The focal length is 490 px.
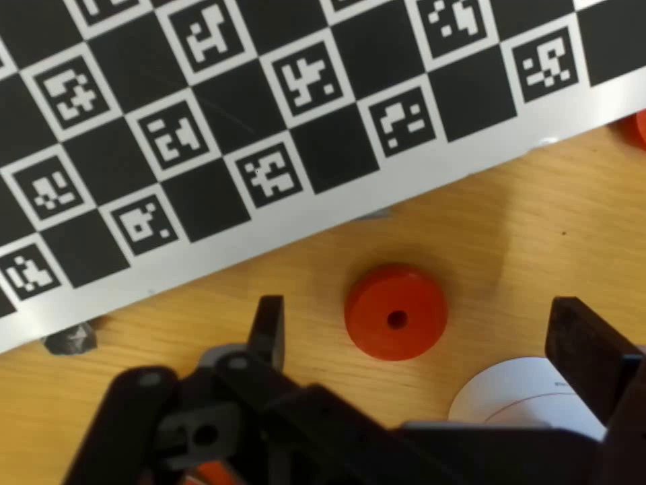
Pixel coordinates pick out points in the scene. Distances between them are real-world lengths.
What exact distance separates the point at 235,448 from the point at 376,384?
0.093m

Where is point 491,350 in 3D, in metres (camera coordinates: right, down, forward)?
(0.066, 0.042, 0.193)

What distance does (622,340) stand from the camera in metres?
0.127

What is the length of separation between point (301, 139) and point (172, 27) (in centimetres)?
4.3

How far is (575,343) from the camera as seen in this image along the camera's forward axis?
5.63 inches

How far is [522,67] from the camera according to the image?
0.132 m

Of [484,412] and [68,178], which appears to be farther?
[484,412]

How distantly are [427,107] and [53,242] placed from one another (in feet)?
0.379

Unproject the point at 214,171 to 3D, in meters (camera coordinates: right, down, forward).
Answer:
(-0.031, -0.020, 0.141)

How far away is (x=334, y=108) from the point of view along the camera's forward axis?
0.442ft

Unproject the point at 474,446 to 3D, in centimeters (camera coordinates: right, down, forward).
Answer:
(2.8, 3.7, 9.0)

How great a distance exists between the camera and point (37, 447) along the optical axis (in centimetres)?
20.3

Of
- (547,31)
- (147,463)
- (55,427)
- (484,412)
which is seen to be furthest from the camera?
(55,427)

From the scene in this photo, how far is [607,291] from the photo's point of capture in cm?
18.5

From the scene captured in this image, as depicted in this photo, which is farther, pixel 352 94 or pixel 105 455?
pixel 352 94

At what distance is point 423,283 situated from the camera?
17.0 centimetres

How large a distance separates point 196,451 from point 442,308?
9.6 cm

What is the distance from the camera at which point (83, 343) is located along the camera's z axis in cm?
17.5

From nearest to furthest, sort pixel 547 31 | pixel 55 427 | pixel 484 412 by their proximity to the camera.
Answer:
pixel 547 31 → pixel 484 412 → pixel 55 427

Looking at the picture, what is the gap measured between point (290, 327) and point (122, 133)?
0.090 metres

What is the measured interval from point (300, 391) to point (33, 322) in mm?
105

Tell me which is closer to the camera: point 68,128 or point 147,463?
point 147,463

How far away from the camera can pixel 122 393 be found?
10.2 centimetres
